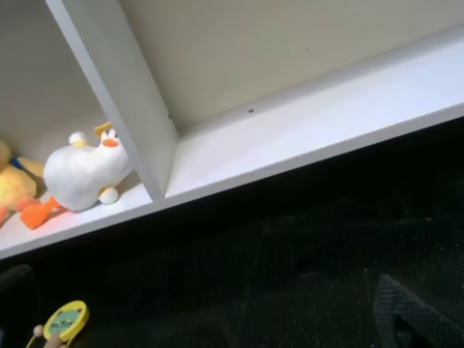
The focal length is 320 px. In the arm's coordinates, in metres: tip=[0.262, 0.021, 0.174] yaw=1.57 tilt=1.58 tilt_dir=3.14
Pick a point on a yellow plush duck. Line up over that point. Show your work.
Yellow plush duck: at (8, 183)
Spot straight below the gripper: below the picture
Offset right in the picture: about -0.296 m
Offset up in the picture: about 0.312 m
Picture right, in the arm's axes = (cos(yaw), sin(yaw)) = (cos(1.57), sin(1.57)) = (0.001, 1.000)
Picture up, in the arm's axes = (-sin(yaw), cos(yaw)) = (-1.000, 0.001)
Move = offset right * picture right + offset up * picture up = -0.296 * (0.001, 1.000) + 0.312 * (-1.000, 0.001) = (-0.312, -0.296) m
Target = tip + move = (0.262, 0.021) + (-0.312, -0.296) = (-0.050, -0.275) m
Distance to move = sqrt((-0.312)^2 + (-0.296)^2) = 0.430 m
Lined up before the move (within 0.02 m)? 0.430 >= 0.02, so no
